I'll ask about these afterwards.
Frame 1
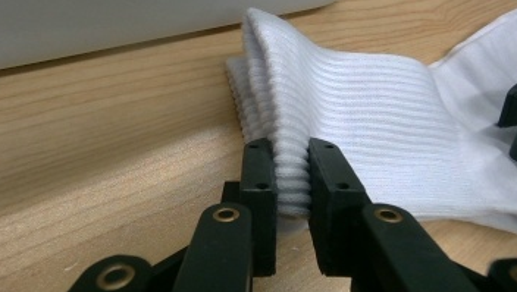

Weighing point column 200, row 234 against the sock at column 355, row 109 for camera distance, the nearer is point column 200, row 234.
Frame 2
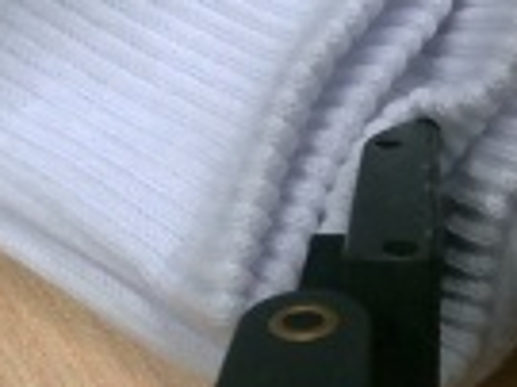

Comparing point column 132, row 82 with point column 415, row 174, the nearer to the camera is point column 415, row 174.
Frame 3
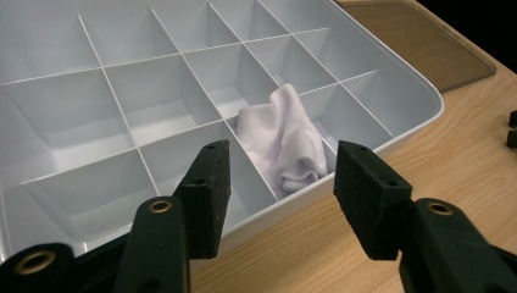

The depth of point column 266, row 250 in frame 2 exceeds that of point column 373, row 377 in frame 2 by three centimetres.
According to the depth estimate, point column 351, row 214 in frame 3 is nine centimetres from the camera.
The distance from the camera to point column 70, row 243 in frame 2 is eleven centimetres.
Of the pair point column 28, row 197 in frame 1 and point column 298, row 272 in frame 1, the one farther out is point column 298, row 272 in frame 1.
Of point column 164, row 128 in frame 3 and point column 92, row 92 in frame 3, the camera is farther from point column 164, row 128 in frame 3.
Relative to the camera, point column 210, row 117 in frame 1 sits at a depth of nineteen centimetres.
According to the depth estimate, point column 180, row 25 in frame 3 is thirty-one centimetres from the camera.
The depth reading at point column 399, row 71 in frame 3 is twenty-seven centimetres.
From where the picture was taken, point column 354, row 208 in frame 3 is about nine centimetres away.
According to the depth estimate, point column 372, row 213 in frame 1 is seven centimetres from the camera.
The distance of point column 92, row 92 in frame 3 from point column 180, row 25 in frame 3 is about fourteen centimetres.
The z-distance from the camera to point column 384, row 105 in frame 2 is ten centimetres.
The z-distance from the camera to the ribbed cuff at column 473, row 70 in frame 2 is nine centimetres.
